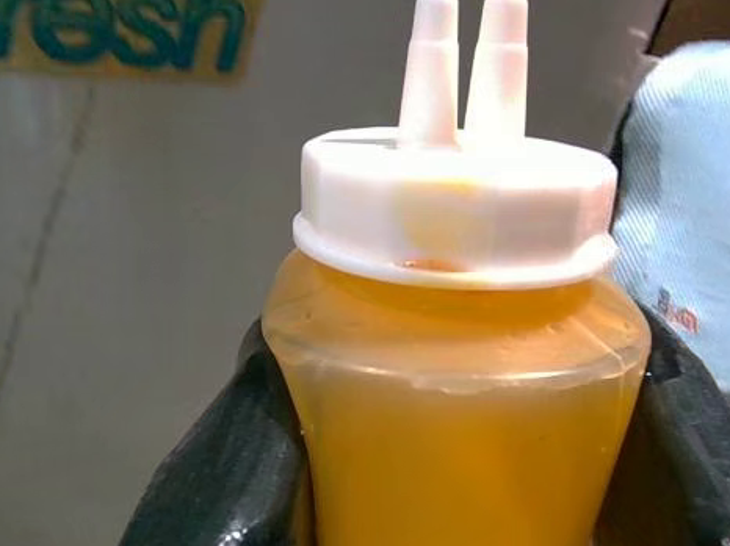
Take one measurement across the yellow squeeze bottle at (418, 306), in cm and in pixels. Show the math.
True span ≈ 4.3 cm
Endpoints: (267, 306), (635, 306)
Apparent span = 635 - 267 = 368 px
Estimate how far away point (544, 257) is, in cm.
6.2
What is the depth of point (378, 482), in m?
0.063
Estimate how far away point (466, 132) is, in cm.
7.1
